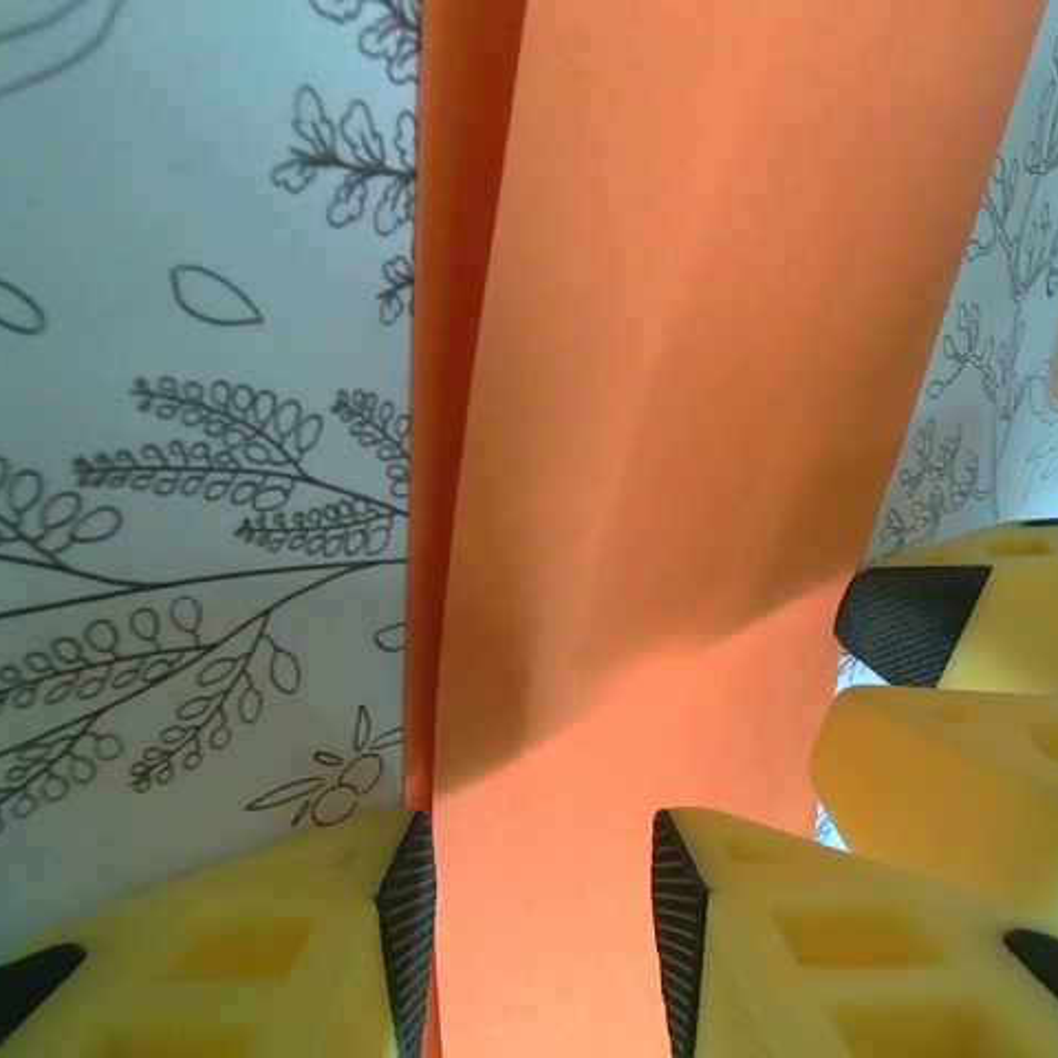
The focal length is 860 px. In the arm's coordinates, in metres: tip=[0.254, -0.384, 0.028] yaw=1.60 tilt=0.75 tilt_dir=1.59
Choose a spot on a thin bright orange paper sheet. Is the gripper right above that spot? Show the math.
Thin bright orange paper sheet: pixel (743, 181)
Spot straight below the gripper: (485, 798)
Offset right in the picture ~ 0.039 m
Offset up in the picture ~ 0.065 m
Picture right, in the arm's axes = (cos(yaw), sin(yaw)) = (cos(1.60), sin(1.60)) = (-0.029, 1.000)
Picture up, in the arm's axes = (-sin(yaw), cos(yaw)) = (-1.000, -0.029)
Move = offset right * picture right + offset up * picture up = 0.039 * (-0.029, 1.000) + 0.065 * (-1.000, -0.029) = (-0.066, 0.037) m
Goal = tip + move = (0.254, -0.384) + (-0.066, 0.037) = (0.188, -0.347) m
Length of the move = sqrt((-0.066)**2 + 0.037**2) = 0.076 m
Lined up (within 0.02 m)? 0.076 >= 0.02, so no
